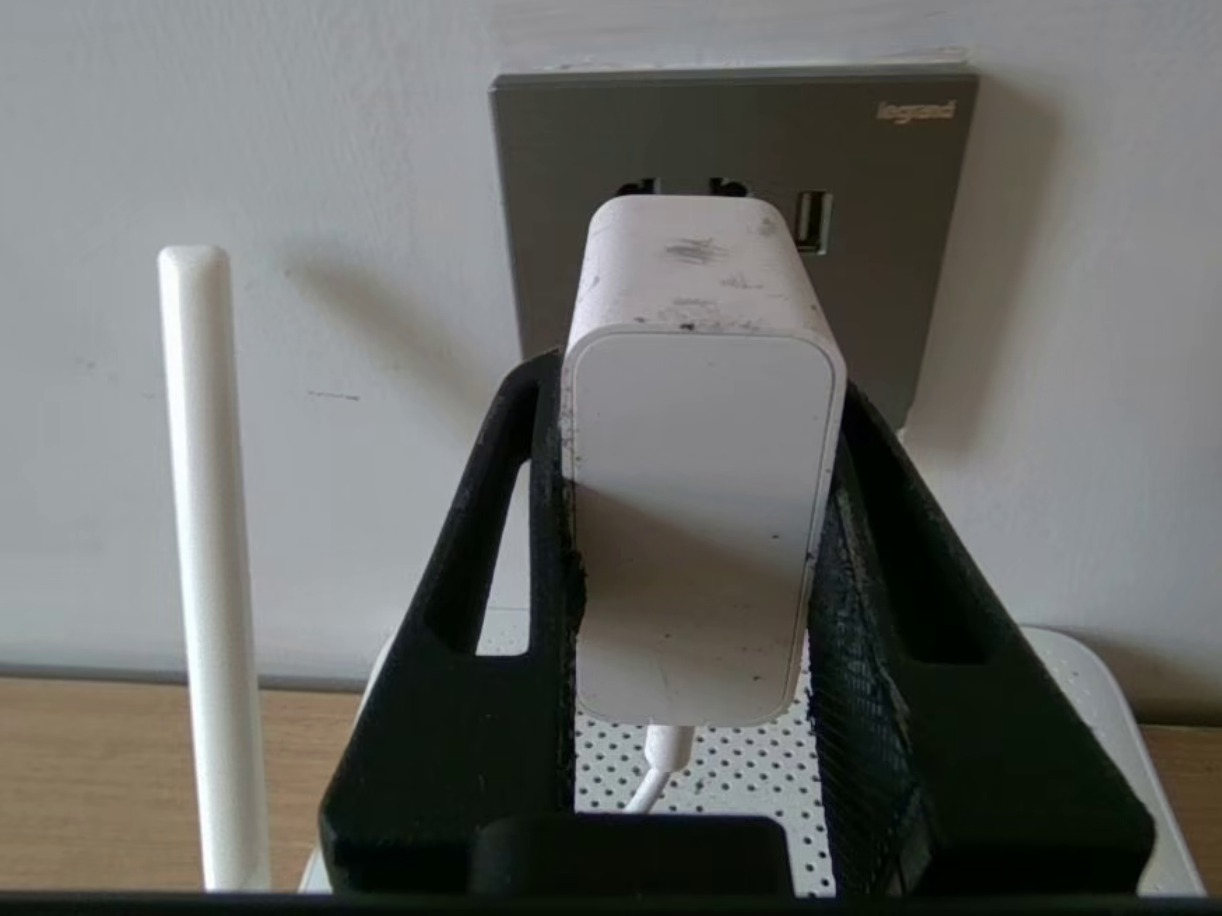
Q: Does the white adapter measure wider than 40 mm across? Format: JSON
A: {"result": false}
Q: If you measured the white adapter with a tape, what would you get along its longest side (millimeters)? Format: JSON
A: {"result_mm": 72}
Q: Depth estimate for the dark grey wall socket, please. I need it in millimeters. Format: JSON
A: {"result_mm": 155}
